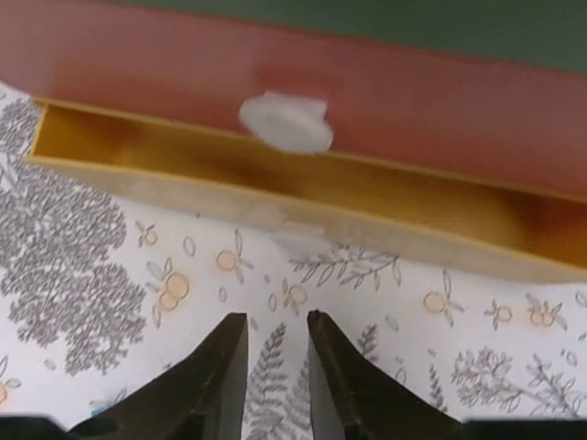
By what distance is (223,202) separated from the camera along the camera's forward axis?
0.632 ft

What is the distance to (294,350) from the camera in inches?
8.99

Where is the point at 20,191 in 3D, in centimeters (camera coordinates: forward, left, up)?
(25.2, 12.6, 1.3)

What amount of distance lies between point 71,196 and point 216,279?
0.255ft

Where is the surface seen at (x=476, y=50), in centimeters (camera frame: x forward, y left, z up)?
(8.3, -2.7, 2.5)

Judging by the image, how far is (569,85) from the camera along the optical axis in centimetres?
8.8

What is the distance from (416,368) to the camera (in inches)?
8.74

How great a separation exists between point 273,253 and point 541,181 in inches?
4.76

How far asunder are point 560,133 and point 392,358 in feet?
0.450

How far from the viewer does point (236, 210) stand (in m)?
0.205

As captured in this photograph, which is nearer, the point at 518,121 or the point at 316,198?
the point at 518,121

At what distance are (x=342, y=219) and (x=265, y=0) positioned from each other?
0.097m

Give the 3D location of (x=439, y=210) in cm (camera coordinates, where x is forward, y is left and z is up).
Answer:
(22.9, -6.0, 0.4)

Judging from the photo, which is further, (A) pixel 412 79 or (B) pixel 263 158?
(B) pixel 263 158

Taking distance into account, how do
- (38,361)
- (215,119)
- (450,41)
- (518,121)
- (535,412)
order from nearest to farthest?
(450,41)
(518,121)
(215,119)
(535,412)
(38,361)

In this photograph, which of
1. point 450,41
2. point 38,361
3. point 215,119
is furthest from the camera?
point 38,361

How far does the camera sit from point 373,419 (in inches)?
3.00

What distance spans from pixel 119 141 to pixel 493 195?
0.512ft

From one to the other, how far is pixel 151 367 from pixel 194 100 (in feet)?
0.454

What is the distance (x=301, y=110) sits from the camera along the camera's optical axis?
116 mm

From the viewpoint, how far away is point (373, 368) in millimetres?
100

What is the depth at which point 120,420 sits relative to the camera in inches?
2.93

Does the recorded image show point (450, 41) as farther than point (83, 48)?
No
